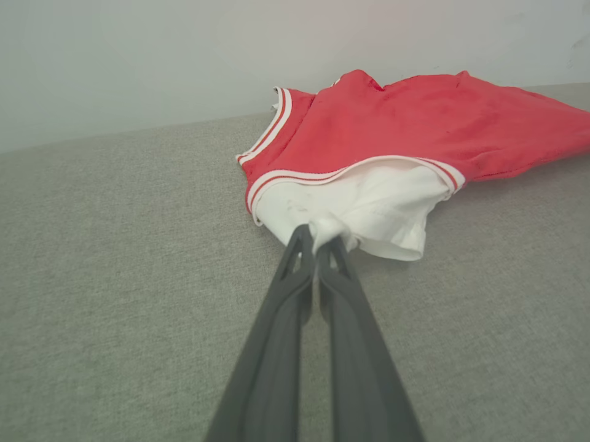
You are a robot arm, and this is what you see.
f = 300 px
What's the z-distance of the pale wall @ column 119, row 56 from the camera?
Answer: 43.4 centimeters
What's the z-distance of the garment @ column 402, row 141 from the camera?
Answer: 25.8 centimeters
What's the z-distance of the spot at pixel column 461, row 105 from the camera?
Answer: 32.4 centimeters
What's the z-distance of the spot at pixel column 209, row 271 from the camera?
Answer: 20.0 centimeters
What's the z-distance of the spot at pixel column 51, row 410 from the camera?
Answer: 15.1 centimeters
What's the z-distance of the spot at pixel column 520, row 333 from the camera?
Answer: 15.8 centimeters
